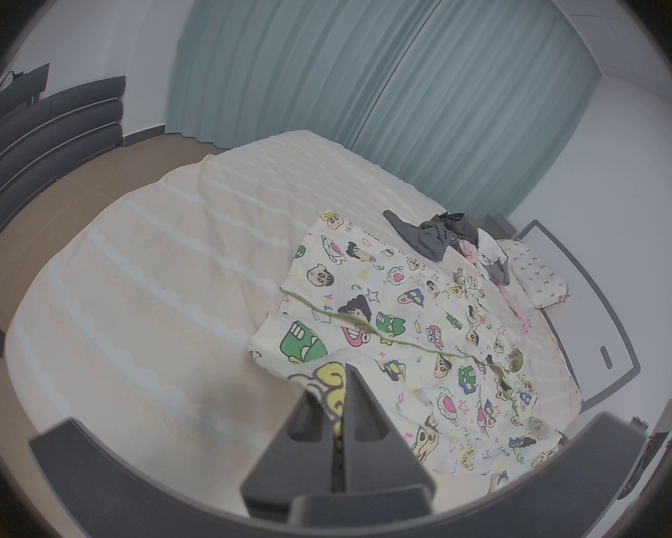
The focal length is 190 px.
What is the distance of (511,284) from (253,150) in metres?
1.343

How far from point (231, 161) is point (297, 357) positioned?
18.88 inches

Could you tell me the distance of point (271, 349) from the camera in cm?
15.4

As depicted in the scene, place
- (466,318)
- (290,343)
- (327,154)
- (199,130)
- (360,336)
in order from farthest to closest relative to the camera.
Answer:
(199,130) → (327,154) → (466,318) → (360,336) → (290,343)

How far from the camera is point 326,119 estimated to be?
1.169 m

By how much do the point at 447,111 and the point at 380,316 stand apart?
1619mm

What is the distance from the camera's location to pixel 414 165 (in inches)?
53.12

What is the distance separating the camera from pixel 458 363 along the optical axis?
27.9 cm

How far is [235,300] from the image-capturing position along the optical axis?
19.6 centimetres

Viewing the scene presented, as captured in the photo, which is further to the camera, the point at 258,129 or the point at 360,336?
the point at 258,129

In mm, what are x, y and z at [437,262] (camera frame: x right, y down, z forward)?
(288, -18, 509)

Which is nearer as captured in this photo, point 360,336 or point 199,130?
point 360,336

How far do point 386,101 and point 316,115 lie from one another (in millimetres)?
512

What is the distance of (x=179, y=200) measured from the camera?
24.9 centimetres

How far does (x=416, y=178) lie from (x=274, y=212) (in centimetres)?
148.0

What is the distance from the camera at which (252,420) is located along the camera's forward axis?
0.415 feet

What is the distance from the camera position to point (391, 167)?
1380 millimetres

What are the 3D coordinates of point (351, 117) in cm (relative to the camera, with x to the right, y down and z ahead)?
(11.2, -108.1, 114.9)

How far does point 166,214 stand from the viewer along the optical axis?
0.221 metres

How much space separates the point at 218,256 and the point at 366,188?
0.581 metres

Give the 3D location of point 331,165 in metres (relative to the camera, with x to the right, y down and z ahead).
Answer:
(-0.017, -0.398, 0.684)

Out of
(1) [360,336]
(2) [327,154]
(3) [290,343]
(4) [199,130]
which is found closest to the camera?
(3) [290,343]

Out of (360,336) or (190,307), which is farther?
(360,336)
